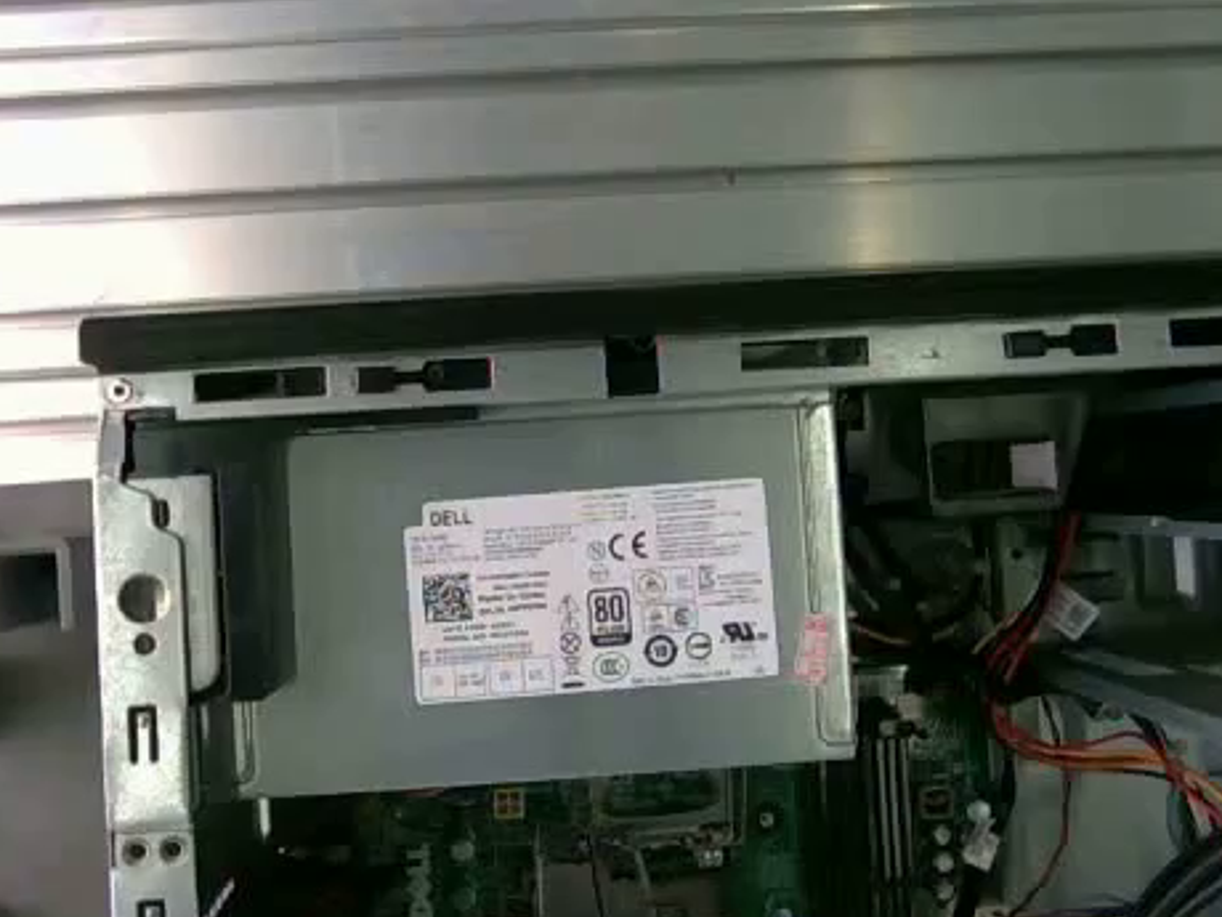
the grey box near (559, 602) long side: 11.6 cm.
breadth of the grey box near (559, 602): 7.6 cm.
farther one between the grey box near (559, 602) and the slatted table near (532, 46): The slatted table.
